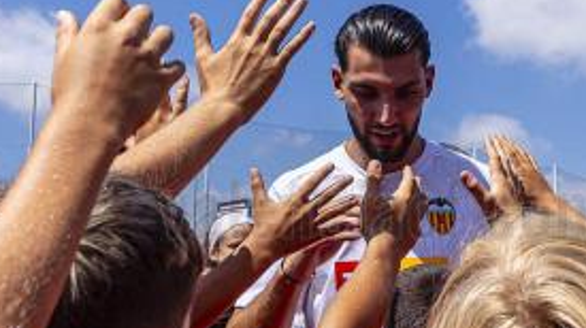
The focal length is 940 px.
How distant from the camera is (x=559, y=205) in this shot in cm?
274

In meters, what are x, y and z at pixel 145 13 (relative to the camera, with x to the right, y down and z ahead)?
(-0.20, -0.21, 1.35)

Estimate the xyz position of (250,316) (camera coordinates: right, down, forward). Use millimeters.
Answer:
(-129, 469, 2894)

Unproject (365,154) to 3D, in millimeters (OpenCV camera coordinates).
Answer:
(318, -41, 4093)

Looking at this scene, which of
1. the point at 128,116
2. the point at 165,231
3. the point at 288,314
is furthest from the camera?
the point at 288,314

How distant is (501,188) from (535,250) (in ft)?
3.52

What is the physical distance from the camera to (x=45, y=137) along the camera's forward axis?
1.20m

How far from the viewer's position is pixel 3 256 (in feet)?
3.49

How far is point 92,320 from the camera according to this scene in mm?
1445

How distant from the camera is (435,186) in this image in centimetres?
406

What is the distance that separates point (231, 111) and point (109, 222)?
2.18 ft

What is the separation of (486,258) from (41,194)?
957 mm

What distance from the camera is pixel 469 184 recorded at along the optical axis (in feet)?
9.08

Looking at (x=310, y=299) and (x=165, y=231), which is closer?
(x=165, y=231)

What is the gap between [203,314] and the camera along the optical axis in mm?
2385

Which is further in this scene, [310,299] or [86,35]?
[310,299]

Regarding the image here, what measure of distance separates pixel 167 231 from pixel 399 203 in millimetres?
944

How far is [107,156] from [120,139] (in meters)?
0.04

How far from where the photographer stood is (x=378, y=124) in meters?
4.04

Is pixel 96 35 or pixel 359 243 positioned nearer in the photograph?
pixel 96 35

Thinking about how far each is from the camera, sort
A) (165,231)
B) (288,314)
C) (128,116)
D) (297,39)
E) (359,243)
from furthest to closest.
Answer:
(359,243) → (288,314) → (297,39) → (165,231) → (128,116)

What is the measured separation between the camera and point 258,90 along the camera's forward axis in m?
2.22

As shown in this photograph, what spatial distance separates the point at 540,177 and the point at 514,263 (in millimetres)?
1159
